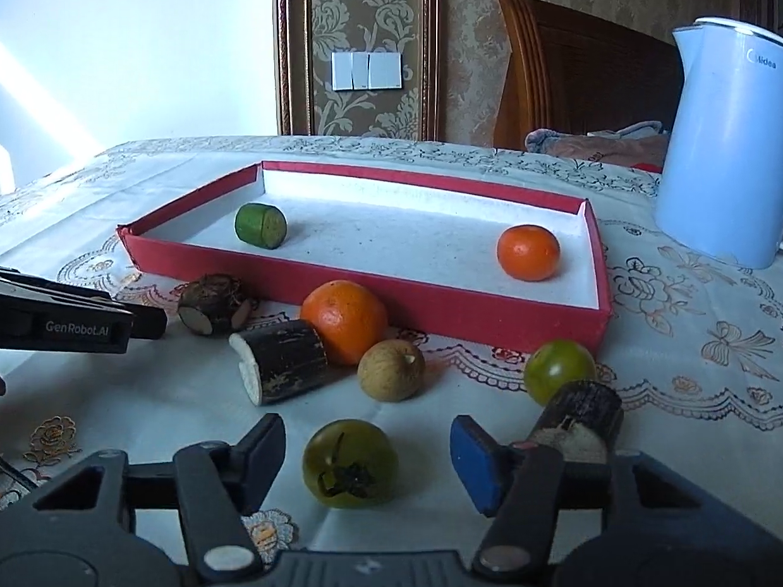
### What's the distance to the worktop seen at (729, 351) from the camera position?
9.2 inches

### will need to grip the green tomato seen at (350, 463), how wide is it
1.3 inches

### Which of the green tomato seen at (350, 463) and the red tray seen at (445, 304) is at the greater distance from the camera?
the red tray

